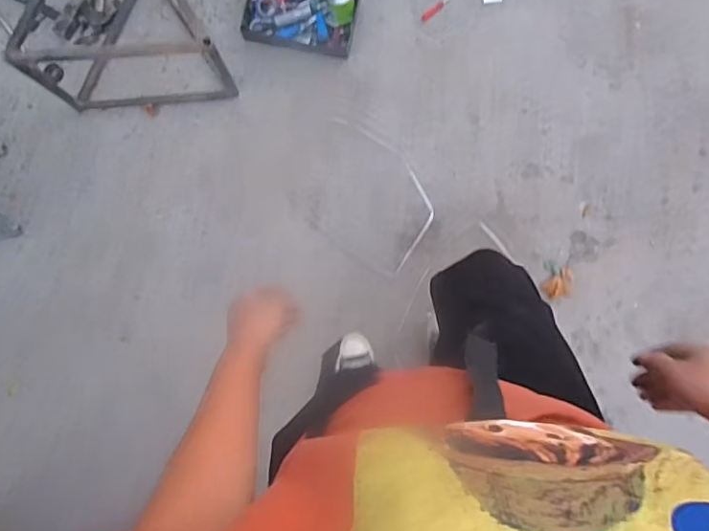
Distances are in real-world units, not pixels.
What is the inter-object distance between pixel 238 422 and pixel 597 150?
131.6cm

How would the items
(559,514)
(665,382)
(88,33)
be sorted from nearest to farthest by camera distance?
(559,514) < (665,382) < (88,33)

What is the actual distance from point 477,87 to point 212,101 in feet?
2.361

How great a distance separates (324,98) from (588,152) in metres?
0.713

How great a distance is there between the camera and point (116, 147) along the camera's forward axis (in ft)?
4.667

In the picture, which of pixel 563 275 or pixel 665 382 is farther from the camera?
pixel 563 275

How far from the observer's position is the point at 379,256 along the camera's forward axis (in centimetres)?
142.4

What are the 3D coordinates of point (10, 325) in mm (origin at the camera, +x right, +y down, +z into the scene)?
(-954, 166, 1420)

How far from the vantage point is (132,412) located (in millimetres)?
1437

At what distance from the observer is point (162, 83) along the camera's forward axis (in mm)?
1430

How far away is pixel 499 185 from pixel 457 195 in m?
0.116

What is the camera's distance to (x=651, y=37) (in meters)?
1.489

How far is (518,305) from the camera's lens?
0.751m

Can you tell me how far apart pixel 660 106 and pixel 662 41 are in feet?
0.581

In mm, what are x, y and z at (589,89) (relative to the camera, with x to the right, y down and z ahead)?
(619, -472, 1477)

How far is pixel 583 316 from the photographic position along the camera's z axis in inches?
56.92

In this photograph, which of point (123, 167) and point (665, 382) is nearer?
point (665, 382)

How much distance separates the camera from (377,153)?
142.2 centimetres

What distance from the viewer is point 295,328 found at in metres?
1.434

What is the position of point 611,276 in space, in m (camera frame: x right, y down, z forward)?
(0.652, 0.024, 1.445)

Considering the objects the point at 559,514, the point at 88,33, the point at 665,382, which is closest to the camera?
the point at 559,514

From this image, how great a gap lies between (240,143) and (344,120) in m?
0.288

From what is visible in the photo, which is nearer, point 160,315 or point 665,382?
point 665,382
